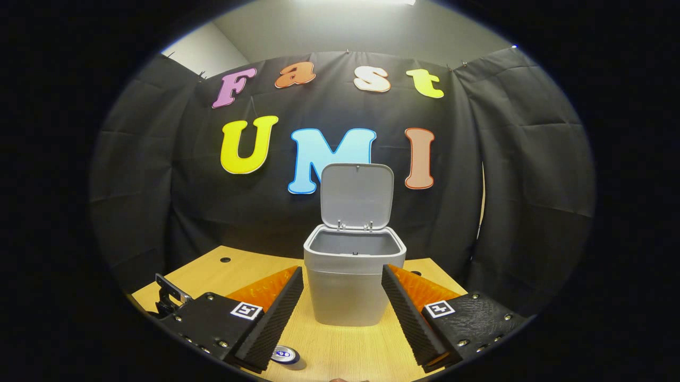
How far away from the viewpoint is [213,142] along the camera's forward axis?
2.091 ft

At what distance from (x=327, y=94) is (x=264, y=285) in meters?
0.806

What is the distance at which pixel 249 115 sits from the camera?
64.1 cm

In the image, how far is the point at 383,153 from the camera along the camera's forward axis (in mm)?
648

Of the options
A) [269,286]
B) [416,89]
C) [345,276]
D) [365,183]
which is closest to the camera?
[269,286]

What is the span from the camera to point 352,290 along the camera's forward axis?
0.274 metres

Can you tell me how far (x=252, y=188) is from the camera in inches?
26.35

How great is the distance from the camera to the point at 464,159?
2.081 ft

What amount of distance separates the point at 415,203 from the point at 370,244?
35.5cm

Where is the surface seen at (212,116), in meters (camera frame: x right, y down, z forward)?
(-0.721, -0.504, 0.629)

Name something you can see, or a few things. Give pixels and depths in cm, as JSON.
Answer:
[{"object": "bin", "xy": [347, 288], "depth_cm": 27.4}]

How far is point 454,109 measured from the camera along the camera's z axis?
621 millimetres

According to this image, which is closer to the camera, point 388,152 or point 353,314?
point 353,314

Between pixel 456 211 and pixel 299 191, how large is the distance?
72.0 cm

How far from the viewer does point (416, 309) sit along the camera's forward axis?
7.0 cm

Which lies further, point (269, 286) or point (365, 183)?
point (365, 183)

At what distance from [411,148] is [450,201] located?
0.337 metres

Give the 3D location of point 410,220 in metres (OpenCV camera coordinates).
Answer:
(0.308, 0.120, 0.697)
